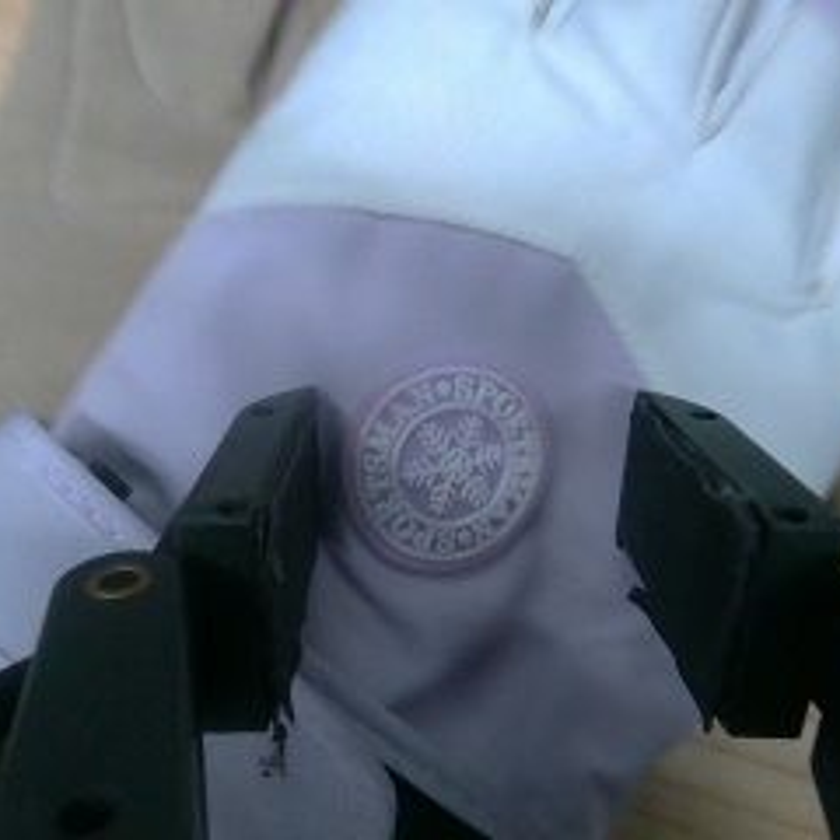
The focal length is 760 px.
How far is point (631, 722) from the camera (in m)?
0.100
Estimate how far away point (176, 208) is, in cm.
15.5
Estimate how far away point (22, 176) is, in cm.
15.7
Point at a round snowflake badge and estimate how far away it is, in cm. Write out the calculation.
Position in the image: (453, 467)
Opposite edges: (355, 469), (540, 469)
Size in the image = 540 − 355 = 185 px
Physical size ≈ 2.6 cm
Depth = focal length × physical size / size in the image = 760 × 2.6 / 185 = 10.7 cm
